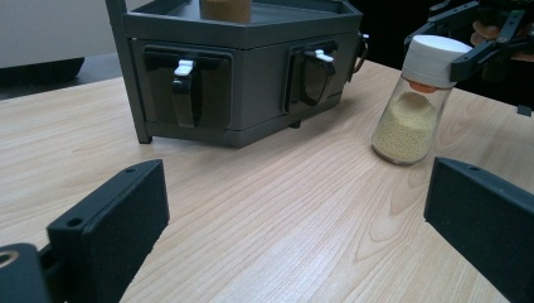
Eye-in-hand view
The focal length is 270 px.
Question: in camera coordinates (x right, y up, z backward), what is the position of the jar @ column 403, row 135? use cm.
Answer: 15.2, 1.7, -29.9

